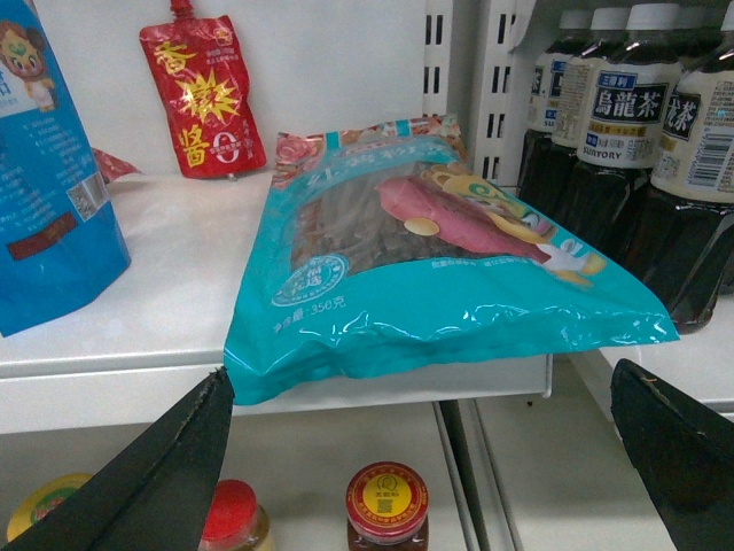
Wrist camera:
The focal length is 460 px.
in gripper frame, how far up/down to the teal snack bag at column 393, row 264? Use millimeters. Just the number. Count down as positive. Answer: +37
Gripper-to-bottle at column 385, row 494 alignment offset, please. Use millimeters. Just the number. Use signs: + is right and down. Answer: (-1, +280)
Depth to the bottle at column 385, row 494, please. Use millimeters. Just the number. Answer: 393
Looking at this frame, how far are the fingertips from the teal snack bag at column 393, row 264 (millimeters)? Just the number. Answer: 136
